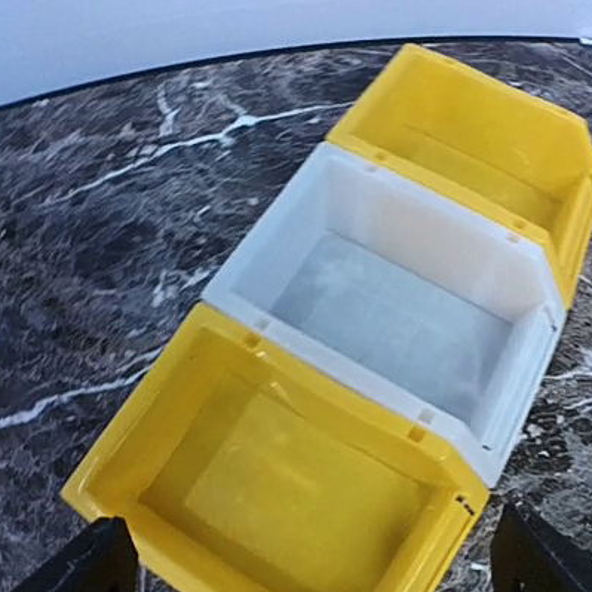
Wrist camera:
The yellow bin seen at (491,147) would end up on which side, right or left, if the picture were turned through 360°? Right
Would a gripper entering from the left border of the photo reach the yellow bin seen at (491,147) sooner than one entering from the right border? No
